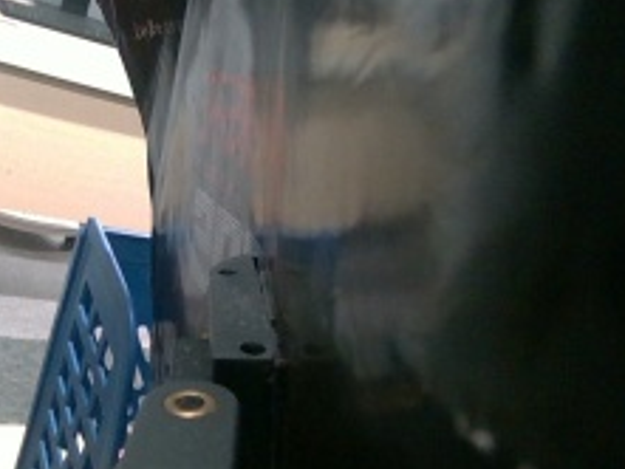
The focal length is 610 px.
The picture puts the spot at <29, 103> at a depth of 1.31 m.
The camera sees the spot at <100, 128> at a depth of 1.41 m.
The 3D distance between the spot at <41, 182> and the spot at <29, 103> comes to 0.19 m.
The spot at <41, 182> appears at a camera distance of 1.40 m.
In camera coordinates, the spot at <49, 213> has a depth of 1.44 m.
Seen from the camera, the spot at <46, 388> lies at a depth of 0.25 m.
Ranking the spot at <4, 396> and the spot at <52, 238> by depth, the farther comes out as the spot at <52, 238>.
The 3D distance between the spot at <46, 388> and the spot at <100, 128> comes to 1.26 m.
